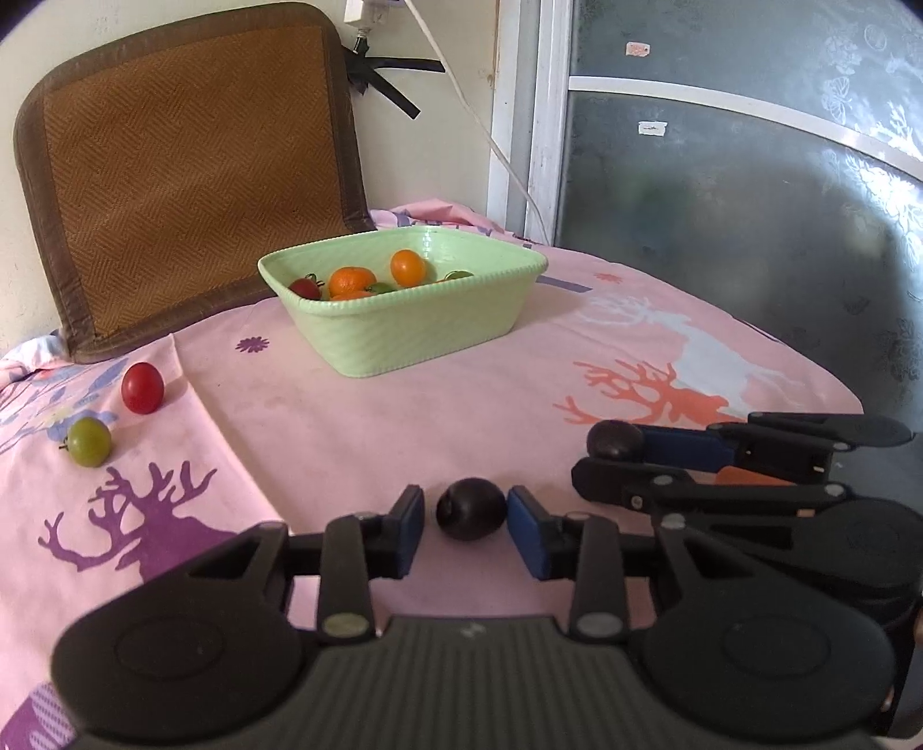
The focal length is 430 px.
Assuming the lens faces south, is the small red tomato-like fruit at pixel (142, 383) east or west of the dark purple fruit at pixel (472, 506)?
east
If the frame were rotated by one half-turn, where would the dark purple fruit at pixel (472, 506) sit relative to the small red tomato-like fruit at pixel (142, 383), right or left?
left
